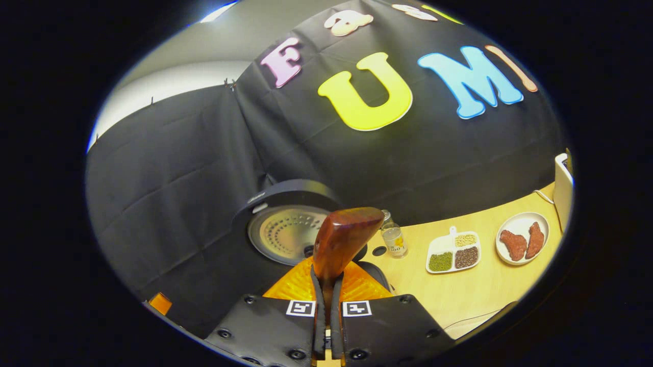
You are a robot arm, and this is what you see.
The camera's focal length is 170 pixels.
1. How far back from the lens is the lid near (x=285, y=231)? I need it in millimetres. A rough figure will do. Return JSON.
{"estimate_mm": 266}
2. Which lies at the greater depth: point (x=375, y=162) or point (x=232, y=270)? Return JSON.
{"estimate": "point (x=232, y=270)"}
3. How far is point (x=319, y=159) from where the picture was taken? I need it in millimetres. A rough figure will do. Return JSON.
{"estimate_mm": 690}
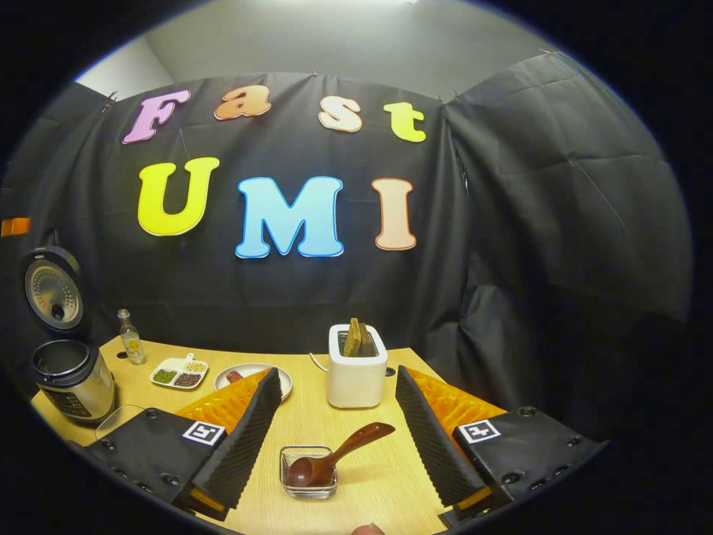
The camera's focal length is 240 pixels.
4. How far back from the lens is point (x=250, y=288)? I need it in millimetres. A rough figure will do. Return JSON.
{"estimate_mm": 730}
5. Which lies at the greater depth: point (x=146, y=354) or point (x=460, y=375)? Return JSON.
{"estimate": "point (x=460, y=375)"}
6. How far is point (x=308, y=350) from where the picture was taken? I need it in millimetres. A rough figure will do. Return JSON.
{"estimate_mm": 793}
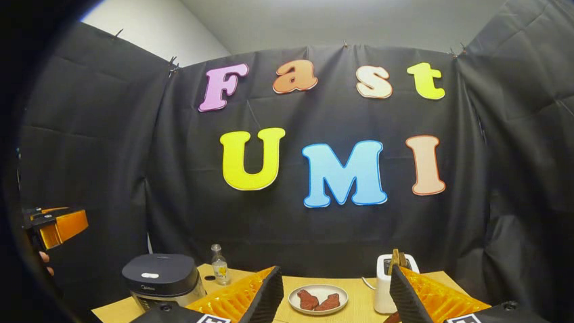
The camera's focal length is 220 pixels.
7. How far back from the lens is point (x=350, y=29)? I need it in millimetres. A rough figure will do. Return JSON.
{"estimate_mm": 2146}
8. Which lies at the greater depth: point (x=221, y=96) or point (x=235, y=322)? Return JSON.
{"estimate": "point (x=221, y=96)"}
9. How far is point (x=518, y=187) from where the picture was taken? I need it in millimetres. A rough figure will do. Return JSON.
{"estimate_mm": 483}
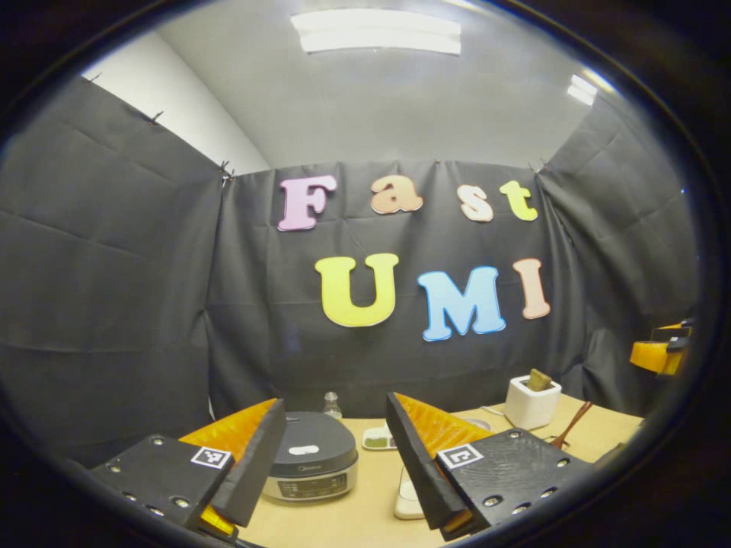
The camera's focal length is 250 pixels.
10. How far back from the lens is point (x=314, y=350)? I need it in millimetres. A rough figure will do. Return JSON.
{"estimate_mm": 948}
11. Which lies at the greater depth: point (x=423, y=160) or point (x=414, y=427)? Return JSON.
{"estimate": "point (x=423, y=160)"}
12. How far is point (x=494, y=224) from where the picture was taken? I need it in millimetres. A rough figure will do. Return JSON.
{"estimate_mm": 1076}
